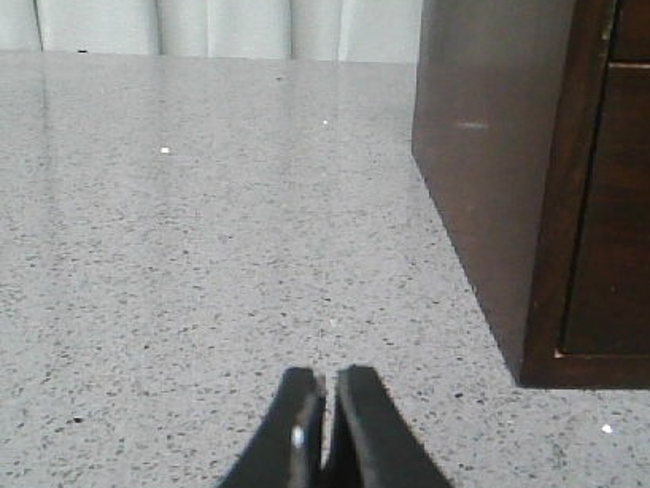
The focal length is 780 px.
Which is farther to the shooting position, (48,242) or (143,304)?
(48,242)

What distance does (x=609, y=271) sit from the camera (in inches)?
10.23

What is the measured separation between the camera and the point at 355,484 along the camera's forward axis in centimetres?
8.8

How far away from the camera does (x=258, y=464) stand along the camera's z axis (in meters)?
0.086

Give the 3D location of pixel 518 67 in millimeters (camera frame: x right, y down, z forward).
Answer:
(69, -63, 276)

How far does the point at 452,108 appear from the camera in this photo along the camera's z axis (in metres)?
0.385

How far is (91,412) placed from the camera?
0.263 m

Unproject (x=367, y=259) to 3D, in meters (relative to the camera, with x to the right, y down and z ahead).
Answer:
(0.020, 0.007, 0.370)

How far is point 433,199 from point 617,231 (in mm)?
187

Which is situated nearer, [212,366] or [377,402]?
[377,402]

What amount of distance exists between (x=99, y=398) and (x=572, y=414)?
0.161m

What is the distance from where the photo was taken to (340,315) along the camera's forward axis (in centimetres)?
32.4

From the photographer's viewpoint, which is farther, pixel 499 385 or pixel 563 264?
pixel 499 385

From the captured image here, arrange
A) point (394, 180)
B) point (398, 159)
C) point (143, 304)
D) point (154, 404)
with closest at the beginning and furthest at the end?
point (154, 404) → point (143, 304) → point (394, 180) → point (398, 159)

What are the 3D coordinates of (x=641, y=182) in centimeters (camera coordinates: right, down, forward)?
(9.9, -2.0, 24.6)

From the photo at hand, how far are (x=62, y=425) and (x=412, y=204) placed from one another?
0.767ft

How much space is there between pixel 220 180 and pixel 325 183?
6.1 cm

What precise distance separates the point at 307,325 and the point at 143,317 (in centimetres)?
6.6

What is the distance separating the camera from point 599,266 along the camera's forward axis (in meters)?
0.259

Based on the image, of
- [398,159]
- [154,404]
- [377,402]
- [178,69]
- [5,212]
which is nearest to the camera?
[377,402]

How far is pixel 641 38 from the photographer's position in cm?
22.7

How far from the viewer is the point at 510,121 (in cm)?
28.5
